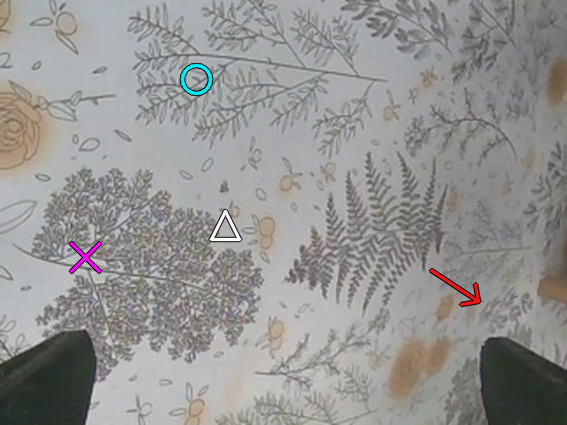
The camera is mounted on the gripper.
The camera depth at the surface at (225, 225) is 32.3 cm.
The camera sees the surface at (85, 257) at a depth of 27.1 cm.
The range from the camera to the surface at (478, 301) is 53.9 cm.
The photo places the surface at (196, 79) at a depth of 29.4 cm.
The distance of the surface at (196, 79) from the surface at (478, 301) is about 33.6 cm.
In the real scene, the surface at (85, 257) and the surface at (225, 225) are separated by 7.4 cm, point to point.
